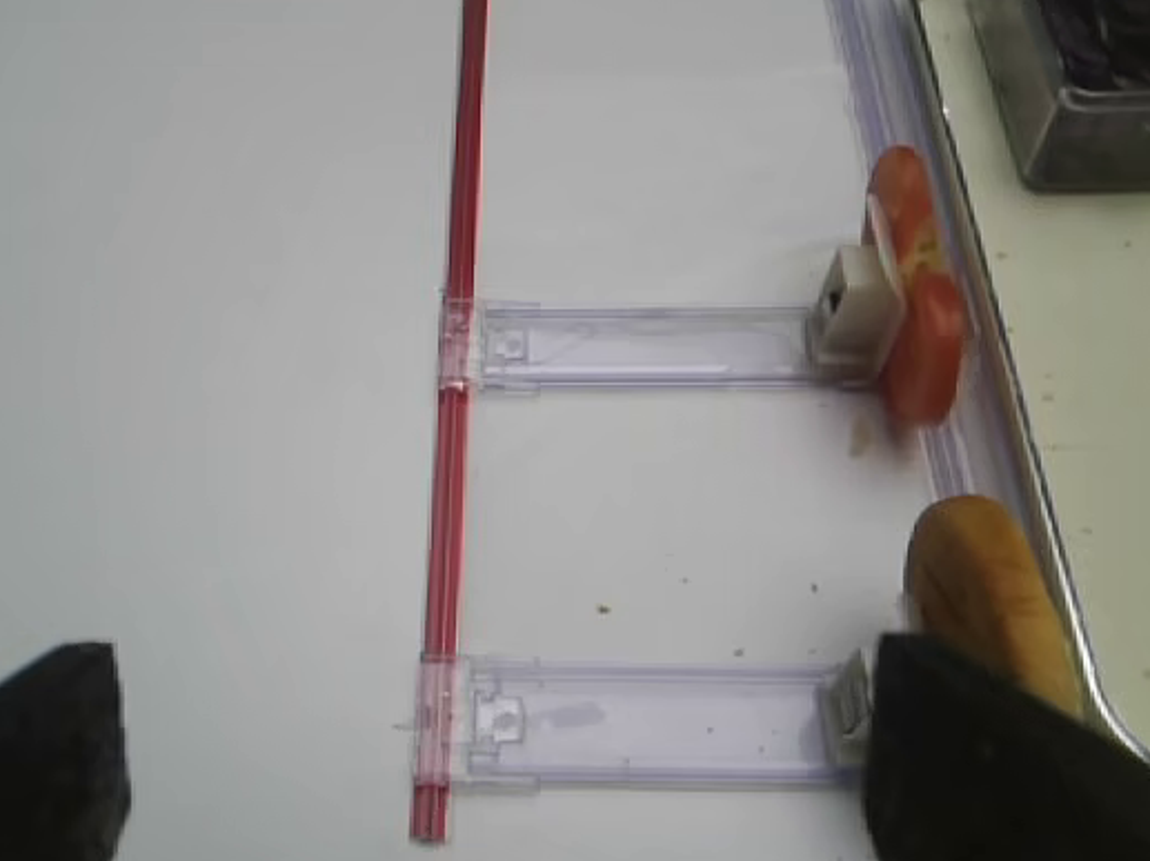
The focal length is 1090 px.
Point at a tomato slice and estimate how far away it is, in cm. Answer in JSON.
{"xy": [919, 379], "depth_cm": 32.8}
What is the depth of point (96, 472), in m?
0.376
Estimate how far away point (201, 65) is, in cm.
47.8
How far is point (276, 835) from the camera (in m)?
0.312
